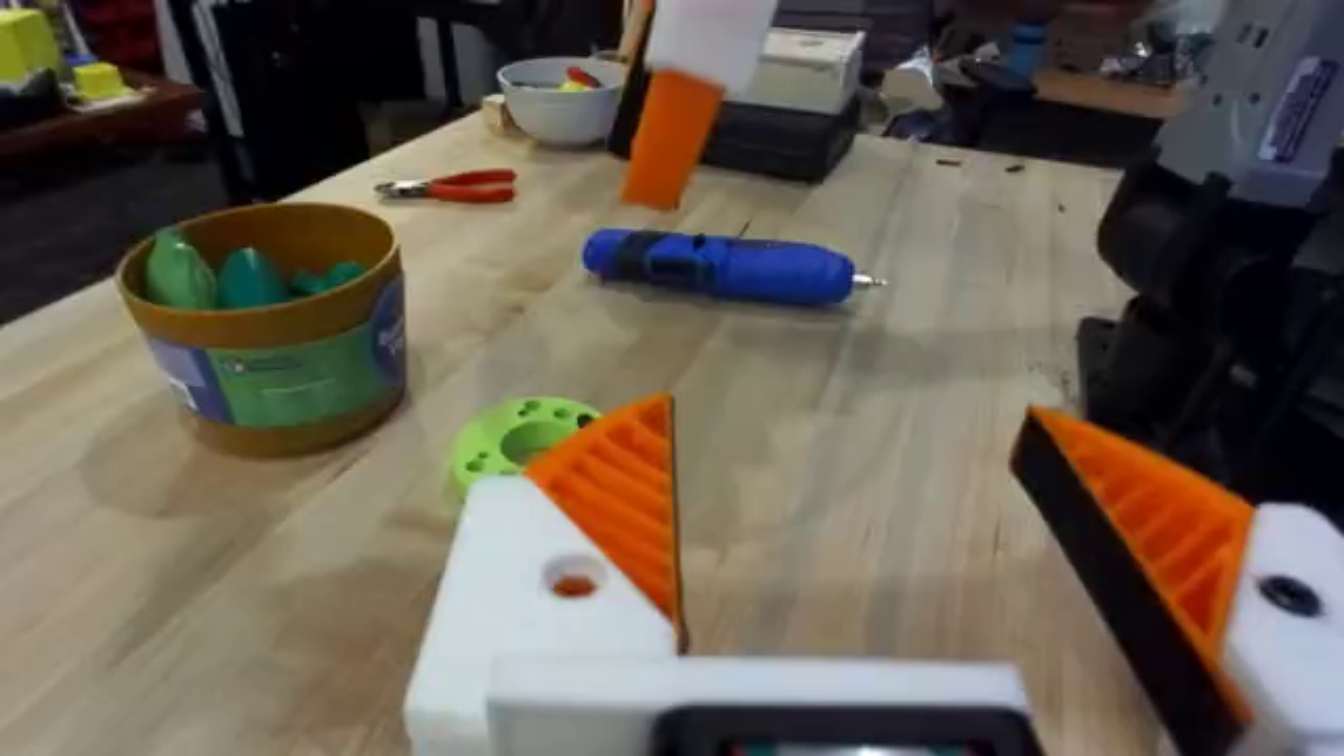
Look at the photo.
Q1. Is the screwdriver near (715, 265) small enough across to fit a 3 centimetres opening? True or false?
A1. False

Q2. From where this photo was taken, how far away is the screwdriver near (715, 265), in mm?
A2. 564 millimetres

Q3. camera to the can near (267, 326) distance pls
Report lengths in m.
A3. 0.368 metres

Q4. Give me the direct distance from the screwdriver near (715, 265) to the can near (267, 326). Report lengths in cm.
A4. 30.6 centimetres

